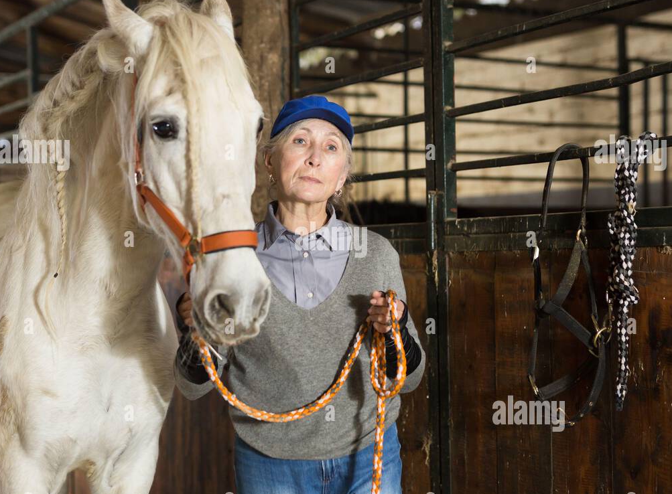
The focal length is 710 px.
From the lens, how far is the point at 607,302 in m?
1.64

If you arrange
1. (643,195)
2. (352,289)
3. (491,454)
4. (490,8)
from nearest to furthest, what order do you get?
(352,289) → (491,454) → (490,8) → (643,195)

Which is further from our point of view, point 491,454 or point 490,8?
point 490,8

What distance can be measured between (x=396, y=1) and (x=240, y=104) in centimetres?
310

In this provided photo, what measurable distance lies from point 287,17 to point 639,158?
1764 millimetres

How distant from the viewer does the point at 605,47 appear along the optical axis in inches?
255

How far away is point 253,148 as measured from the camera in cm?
131

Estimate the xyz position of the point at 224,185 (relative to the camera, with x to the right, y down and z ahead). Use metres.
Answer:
(-0.20, -0.11, 1.25)

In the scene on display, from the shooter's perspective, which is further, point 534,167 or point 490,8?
point 534,167

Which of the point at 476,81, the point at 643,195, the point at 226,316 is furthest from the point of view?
the point at 476,81

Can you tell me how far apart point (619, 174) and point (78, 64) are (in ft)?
4.01

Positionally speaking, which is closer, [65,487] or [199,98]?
[199,98]

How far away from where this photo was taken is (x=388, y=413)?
5.06 ft

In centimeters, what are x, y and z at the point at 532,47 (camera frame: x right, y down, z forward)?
(194, -197, 706)

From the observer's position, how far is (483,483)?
6.59ft

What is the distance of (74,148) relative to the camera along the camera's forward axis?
1627 mm

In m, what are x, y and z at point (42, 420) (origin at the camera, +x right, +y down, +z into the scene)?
(-0.66, 0.39, 1.56)

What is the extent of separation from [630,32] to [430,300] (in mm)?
5110

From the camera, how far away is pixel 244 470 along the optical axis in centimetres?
149

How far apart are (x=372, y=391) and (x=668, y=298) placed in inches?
27.5

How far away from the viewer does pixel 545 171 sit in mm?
6856

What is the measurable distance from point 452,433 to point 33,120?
1.43 meters

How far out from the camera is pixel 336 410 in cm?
149
